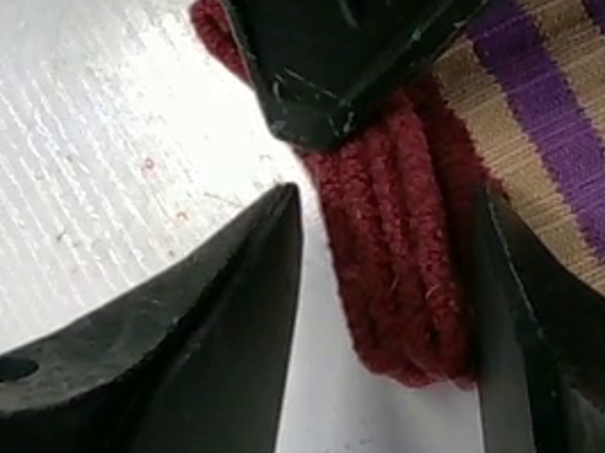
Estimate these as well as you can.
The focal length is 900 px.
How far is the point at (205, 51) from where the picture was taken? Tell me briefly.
Maybe 172 millimetres.
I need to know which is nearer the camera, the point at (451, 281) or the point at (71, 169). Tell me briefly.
Going with the point at (451, 281).
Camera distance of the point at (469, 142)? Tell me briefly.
Roughly 148 millimetres from the viewpoint.
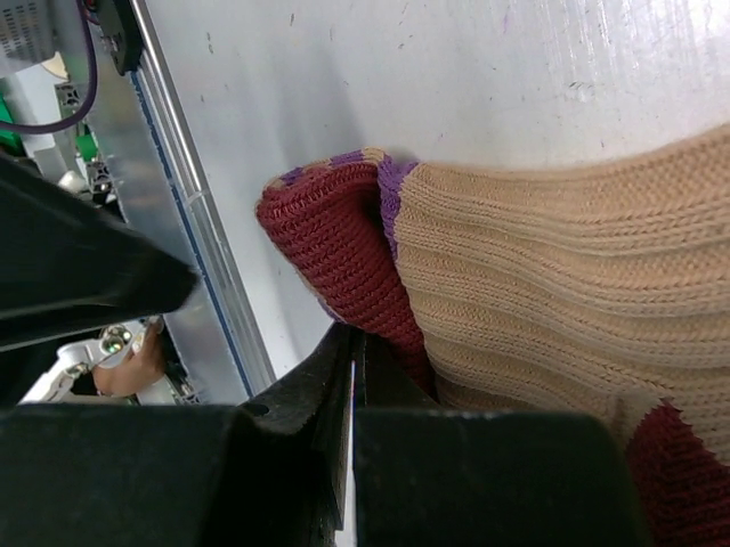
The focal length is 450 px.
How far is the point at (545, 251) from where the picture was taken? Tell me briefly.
Maybe 81 millimetres.
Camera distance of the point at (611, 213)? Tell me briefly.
Roughly 67 millimetres from the viewpoint.
